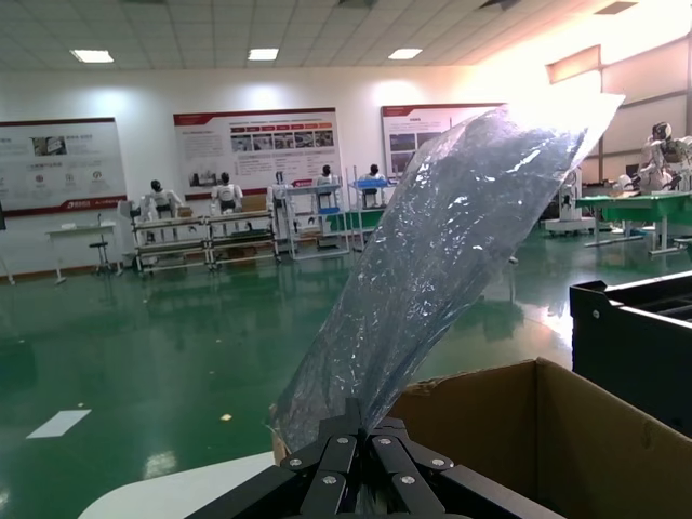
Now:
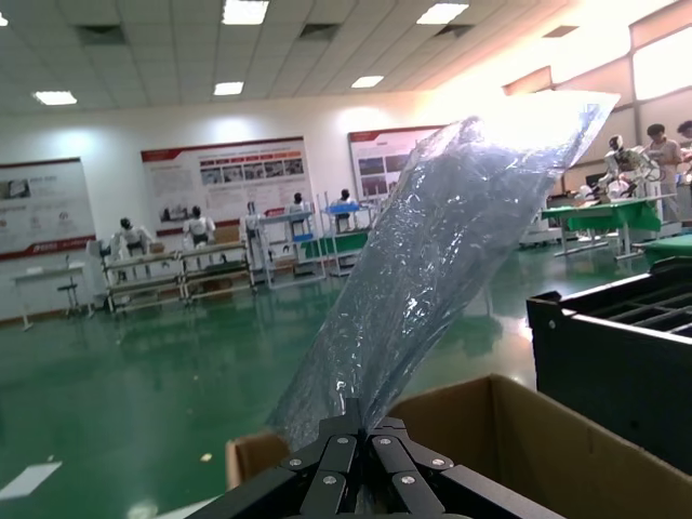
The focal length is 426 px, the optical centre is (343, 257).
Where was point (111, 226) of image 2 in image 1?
[142, 187]
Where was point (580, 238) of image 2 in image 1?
[613, 229]
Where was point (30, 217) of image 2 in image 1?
[66, 174]
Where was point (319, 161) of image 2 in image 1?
[350, 134]
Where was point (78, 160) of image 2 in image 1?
[112, 120]
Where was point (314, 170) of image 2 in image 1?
[344, 143]
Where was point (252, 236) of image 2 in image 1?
[278, 206]
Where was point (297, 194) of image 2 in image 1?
[326, 166]
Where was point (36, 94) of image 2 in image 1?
[74, 51]
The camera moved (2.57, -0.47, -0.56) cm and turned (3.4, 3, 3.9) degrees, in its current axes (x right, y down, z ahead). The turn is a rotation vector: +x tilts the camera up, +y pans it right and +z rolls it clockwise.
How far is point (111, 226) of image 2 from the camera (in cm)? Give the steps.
Match in image 1: (142, 187)
Lens distortion: small
Without the rotation = (142, 187) rotated by (-3.4, -3, -3.9) degrees = (112, 226)
Shift in x = 112 - 111 = 1 px, too small to triangulate
Depth ≈ 665.8 cm
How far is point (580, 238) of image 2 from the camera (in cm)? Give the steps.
Match in image 1: (613, 229)
Lens distortion: small
Without the rotation = (613, 229) rotated by (-3.4, -3, -3.9) degrees = (580, 238)
Shift in x = 580 - 580 = 0 px, too small to triangulate
Depth ≈ 602.6 cm
